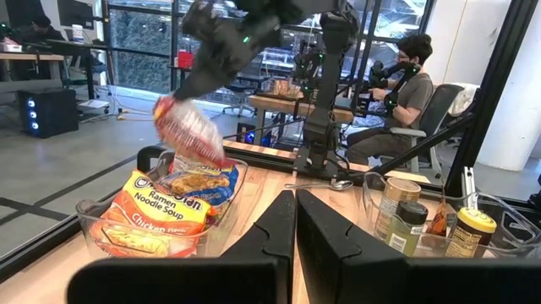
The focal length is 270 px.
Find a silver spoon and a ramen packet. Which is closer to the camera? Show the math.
Silver spoon: at (342, 185), depth ~ 71.9 cm
Ramen packet: at (188, 132), depth ~ 38.1 cm
Comparison: 38.1 < 71.9
Closer to the camera: ramen packet
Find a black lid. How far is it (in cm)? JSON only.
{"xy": [412, 211], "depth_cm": 41.9}
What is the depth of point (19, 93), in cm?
275.6
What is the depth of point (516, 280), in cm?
3.6
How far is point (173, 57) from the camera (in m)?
4.458
